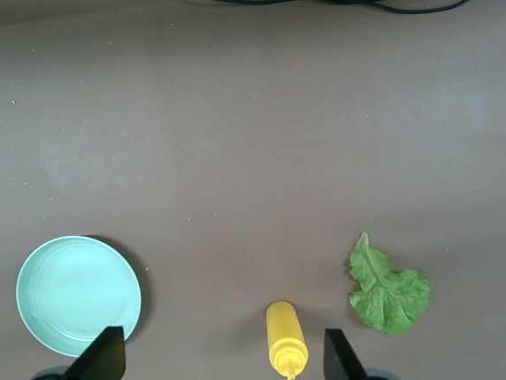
<question>The yellow squeeze bottle is on the left or the right of the end effector?
[1] right [2] left</question>
<answer>[1] right</answer>
<question>The green lettuce leaf, relative to the gripper: left side or right side?
[1] right [2] left</question>
<answer>[1] right</answer>
<question>How much does the wrist need to advance for the fingertips to be even with the yellow squeeze bottle?
[1] 24.0 cm [2] 48.0 cm</question>
<answer>[1] 24.0 cm</answer>
